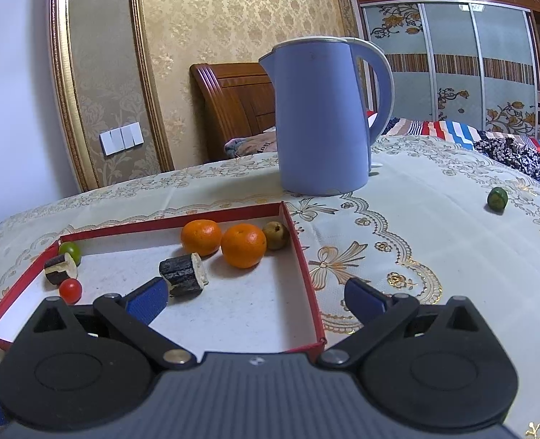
sensor-to-pixel column 396, row 74 distance: 2.83 m
Distance (pixel column 361, row 33, pixel column 255, row 177): 3.23 m
measured depth of pixel column 191, row 134: 1.20 m
